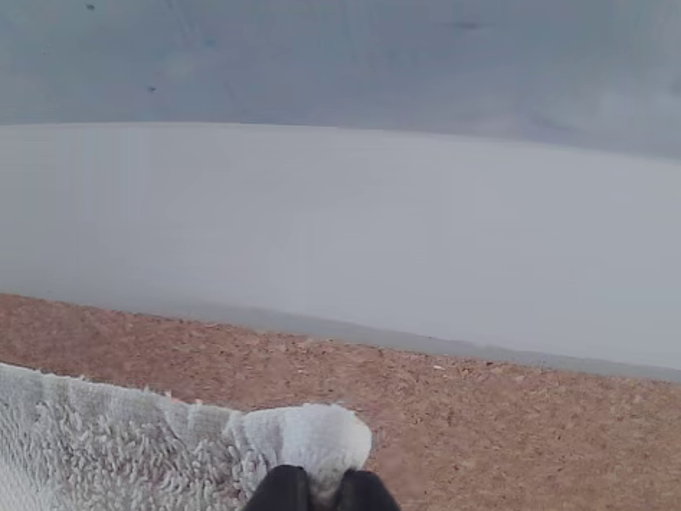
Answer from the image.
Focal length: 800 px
### Which has more distance from the camera: the spot at 533,383 or the spot at 333,15?
[1] the spot at 333,15
[2] the spot at 533,383
[1] the spot at 333,15

### How far from the camera would you say the spot at 616,376 is?
[1] 47.1 cm
[2] 78.1 cm
[3] 17.1 cm
[4] 28.3 cm
[3] 17.1 cm

### Range to the spot at 405,111?
[1] 75.6 cm
[2] 20.1 cm
[3] 146.7 cm
[4] 39.0 cm
[2] 20.1 cm

